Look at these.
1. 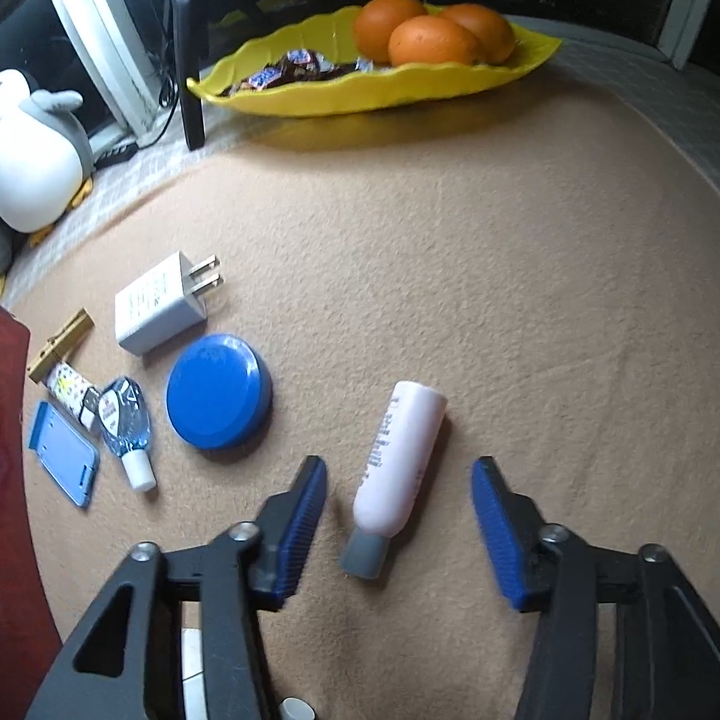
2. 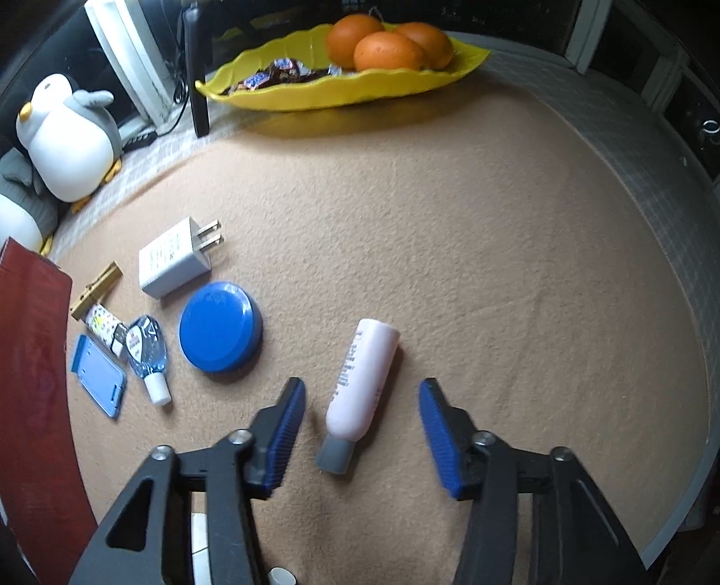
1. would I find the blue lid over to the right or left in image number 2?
left
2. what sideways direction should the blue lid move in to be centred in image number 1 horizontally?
right
